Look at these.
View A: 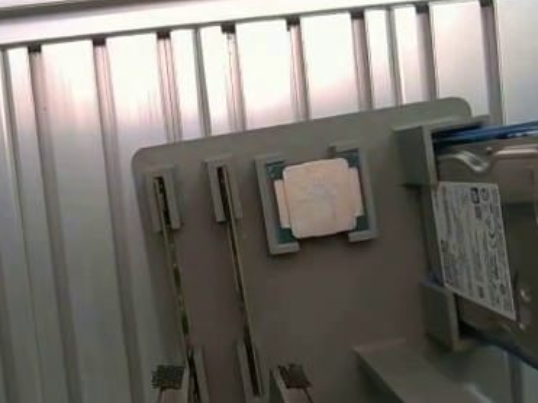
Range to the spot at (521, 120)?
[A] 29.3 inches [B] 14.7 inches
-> B
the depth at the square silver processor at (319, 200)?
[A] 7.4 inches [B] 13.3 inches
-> B
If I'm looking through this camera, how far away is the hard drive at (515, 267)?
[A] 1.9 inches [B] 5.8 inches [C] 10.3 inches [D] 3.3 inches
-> C
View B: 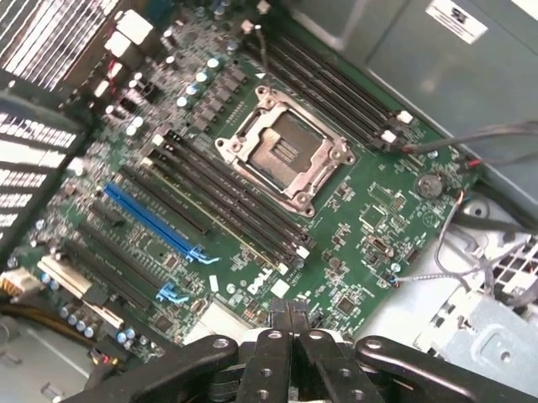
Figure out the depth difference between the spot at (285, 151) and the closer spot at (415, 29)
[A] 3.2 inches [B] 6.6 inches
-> A
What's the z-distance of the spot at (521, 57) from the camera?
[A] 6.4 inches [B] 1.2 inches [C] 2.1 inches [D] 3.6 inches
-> A
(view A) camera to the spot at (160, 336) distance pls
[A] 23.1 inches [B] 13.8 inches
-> B
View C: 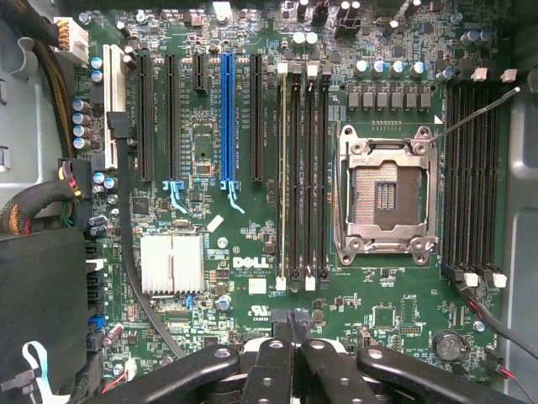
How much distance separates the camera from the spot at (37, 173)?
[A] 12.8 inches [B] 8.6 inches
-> B
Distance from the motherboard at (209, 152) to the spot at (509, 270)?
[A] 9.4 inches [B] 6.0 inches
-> A
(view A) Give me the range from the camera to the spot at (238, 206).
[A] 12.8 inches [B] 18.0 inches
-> A
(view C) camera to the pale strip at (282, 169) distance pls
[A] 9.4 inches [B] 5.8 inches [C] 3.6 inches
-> A
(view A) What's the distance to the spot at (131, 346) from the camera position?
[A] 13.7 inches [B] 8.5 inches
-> A
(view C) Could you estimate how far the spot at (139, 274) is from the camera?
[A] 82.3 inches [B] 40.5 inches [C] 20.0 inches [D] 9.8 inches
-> D
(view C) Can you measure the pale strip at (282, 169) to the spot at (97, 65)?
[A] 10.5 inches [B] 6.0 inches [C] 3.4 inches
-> B
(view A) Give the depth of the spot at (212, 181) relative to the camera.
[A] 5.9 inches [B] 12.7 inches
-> B
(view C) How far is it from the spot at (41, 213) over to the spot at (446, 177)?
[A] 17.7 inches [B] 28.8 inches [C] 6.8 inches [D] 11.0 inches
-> D
